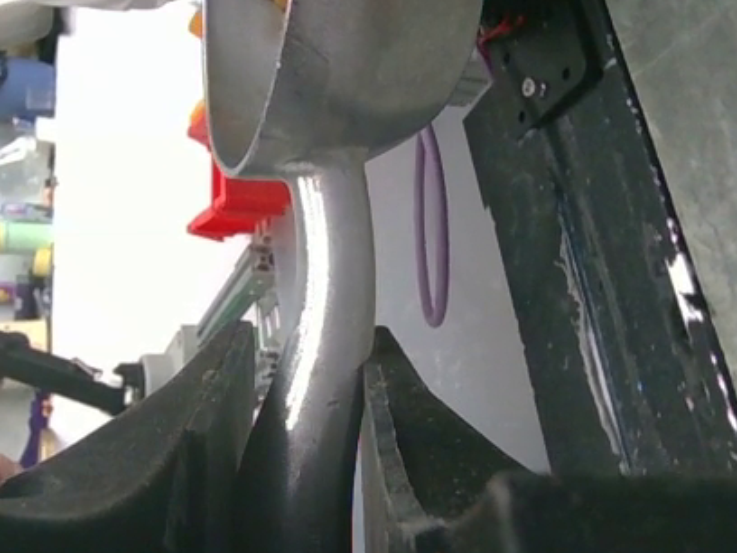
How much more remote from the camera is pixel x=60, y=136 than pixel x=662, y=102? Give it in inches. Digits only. 88.5
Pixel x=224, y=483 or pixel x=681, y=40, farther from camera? pixel x=681, y=40
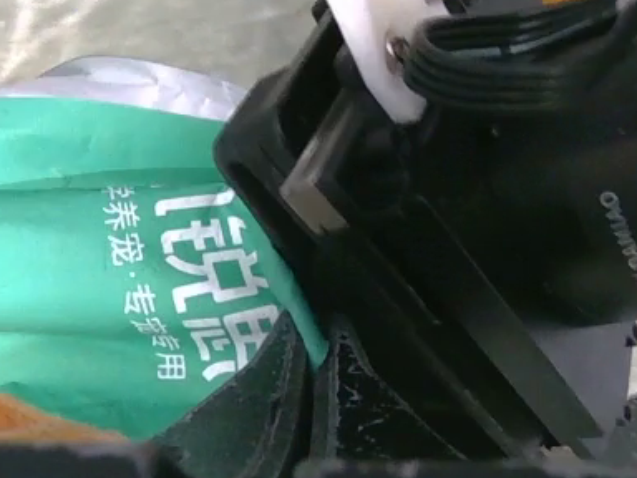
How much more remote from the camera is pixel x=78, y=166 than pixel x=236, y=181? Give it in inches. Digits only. 1.7
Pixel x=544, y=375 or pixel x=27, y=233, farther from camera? pixel x=27, y=233
